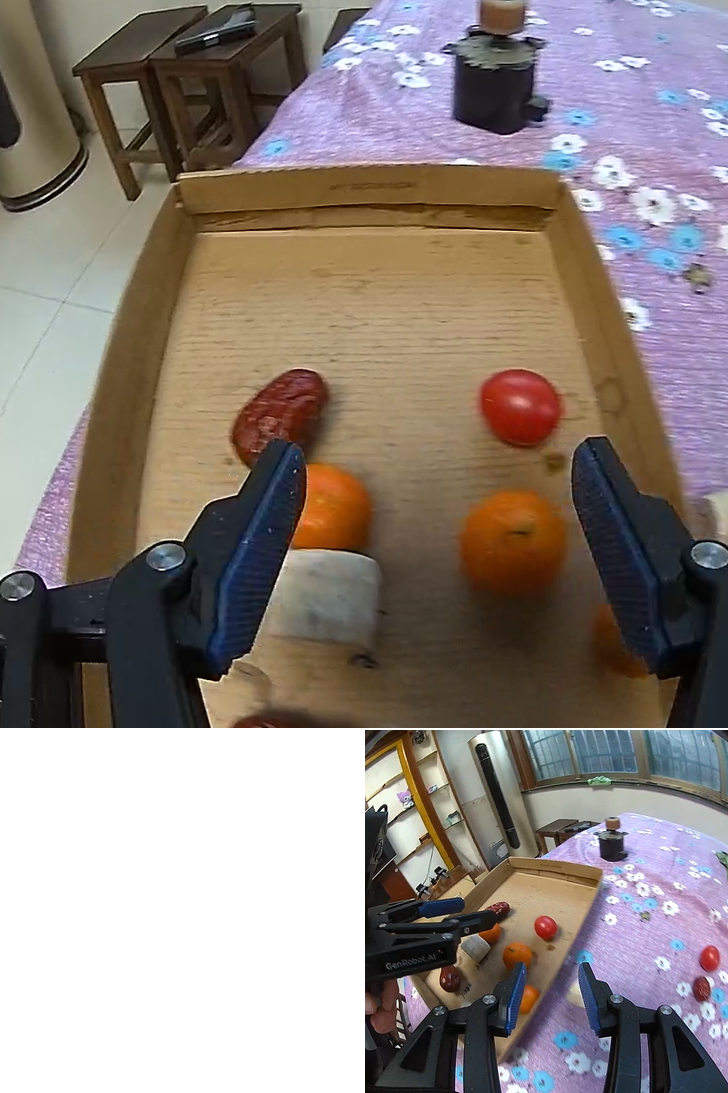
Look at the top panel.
Would you say the black pot seen at <496, 91> or the cardboard tray seen at <367, 188> is farther from the camera?

The black pot

Find the depth of the wrinkled red date seen at <280, 414>.

18.7cm

Quick check: width of the tomato seen at <521, 406>?

3.3cm

